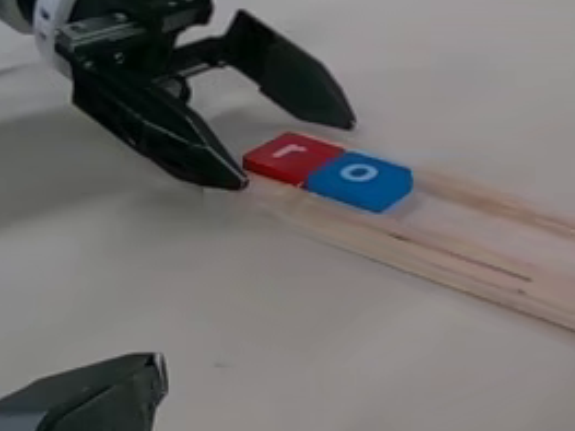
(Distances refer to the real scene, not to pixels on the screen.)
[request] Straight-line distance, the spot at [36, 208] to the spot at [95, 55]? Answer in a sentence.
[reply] I get 6.6 centimeters.
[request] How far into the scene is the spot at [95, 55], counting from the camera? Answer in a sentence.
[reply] The depth is 36.2 centimeters.
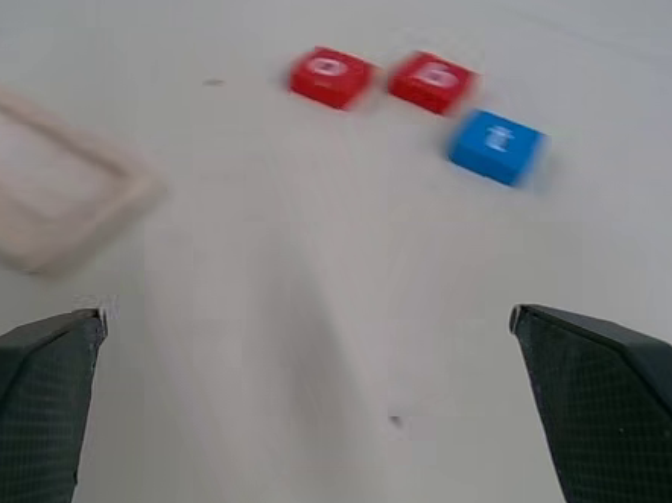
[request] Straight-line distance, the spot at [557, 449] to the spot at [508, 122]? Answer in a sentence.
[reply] I get 22.1 centimeters.
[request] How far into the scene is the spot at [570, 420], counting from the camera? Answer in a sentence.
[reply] The depth is 8.8 centimeters.
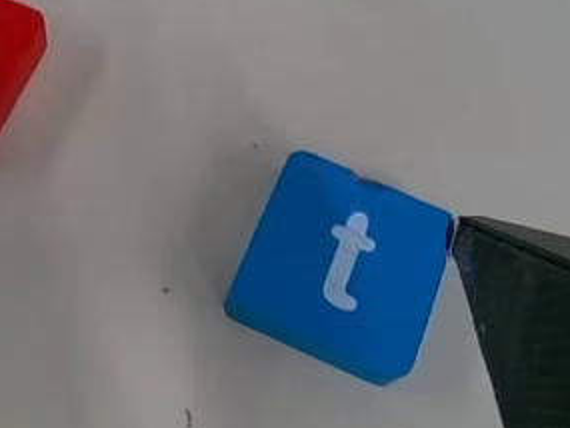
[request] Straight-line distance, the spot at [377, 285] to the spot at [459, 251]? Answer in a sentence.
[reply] I get 2.8 centimeters.
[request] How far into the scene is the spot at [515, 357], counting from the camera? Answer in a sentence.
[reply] The depth is 9.4 centimeters.
